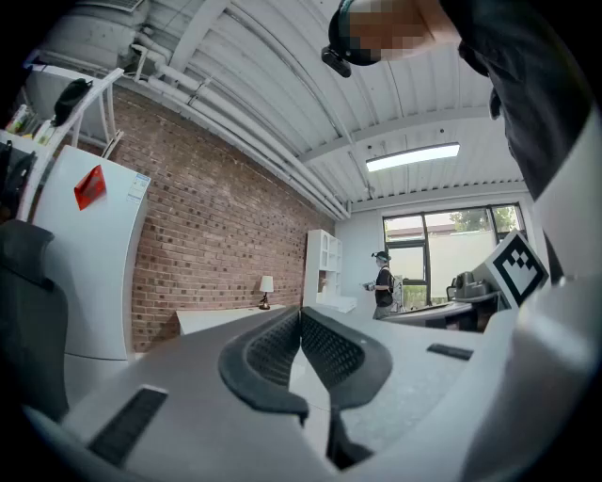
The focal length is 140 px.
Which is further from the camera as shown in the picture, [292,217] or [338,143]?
[292,217]

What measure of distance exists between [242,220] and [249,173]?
61.1 centimetres

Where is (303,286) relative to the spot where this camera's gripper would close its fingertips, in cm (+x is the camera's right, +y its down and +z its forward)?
(4.0, 73.4, 222.8)

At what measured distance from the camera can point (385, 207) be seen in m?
2.94

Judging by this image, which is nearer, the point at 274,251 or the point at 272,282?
the point at 272,282

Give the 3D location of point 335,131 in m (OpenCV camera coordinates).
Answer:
(0.445, -1.397, 1.529)

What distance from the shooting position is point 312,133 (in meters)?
1.59

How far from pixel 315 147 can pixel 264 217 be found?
124.8cm

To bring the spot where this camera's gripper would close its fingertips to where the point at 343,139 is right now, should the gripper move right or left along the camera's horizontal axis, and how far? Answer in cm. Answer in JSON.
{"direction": "right", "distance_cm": 54.6}

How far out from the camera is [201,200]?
3.747 feet

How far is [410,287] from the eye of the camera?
2.57 meters

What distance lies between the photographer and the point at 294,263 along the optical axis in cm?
220.0

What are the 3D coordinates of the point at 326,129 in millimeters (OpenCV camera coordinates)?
(332, -1402, 1510)

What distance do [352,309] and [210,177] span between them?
2.96 m

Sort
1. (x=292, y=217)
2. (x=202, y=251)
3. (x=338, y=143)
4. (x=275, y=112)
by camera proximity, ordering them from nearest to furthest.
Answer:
(x=202, y=251), (x=275, y=112), (x=338, y=143), (x=292, y=217)

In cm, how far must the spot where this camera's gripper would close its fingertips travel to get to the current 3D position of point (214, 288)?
142.8

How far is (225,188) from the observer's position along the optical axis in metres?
1.34

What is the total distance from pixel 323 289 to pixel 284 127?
8.416ft

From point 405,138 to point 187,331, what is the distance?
115.08 inches

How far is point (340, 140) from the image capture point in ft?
5.18

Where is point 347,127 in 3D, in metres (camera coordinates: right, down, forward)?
(0.583, -1.402, 1.442)

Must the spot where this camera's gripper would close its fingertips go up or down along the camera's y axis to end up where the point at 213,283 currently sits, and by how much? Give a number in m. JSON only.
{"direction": "down", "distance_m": 0.360}

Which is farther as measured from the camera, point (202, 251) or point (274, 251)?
point (274, 251)

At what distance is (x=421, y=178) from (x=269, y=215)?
2.81 metres

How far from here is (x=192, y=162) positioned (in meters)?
1.05

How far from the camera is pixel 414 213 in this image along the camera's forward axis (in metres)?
2.77

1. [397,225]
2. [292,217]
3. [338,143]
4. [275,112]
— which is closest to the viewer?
[275,112]
